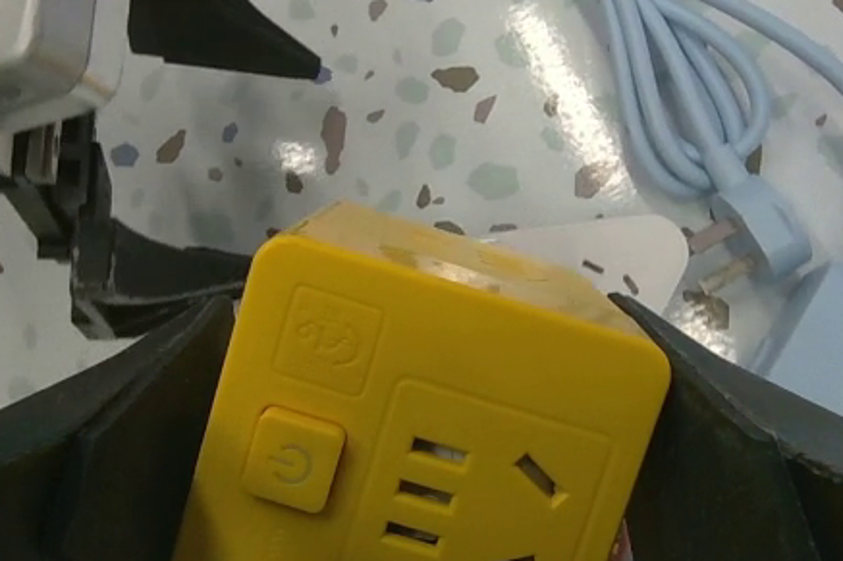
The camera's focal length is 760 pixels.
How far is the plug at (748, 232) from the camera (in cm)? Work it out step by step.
Physical size ~ 3.7 cm
Edges: (691, 250), (797, 217)
Size in the image = sqrt((797 - 691)**2 + (250 - 217)**2) = 111 px
Distance from the camera = focal length * physical size / size in the image = 760 * 3.7 / 111 = 25.3 cm
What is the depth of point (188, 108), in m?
0.36
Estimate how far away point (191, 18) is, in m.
0.28
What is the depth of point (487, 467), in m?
0.10
